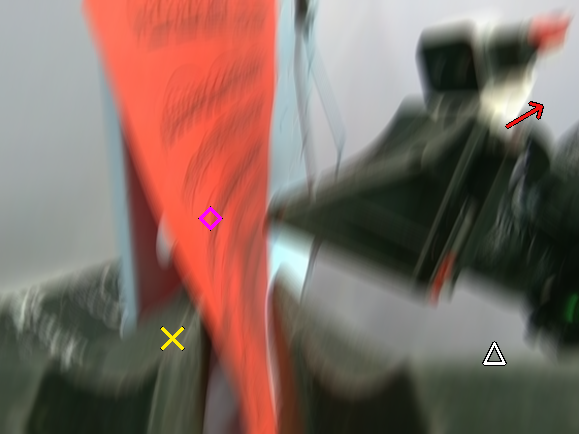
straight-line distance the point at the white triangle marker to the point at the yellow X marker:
29.0 inches
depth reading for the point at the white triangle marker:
28.1 inches
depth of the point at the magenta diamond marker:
5.2 inches
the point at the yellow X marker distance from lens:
3.4 inches
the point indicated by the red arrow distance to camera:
23.7 inches
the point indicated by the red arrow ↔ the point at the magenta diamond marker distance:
23.6 inches
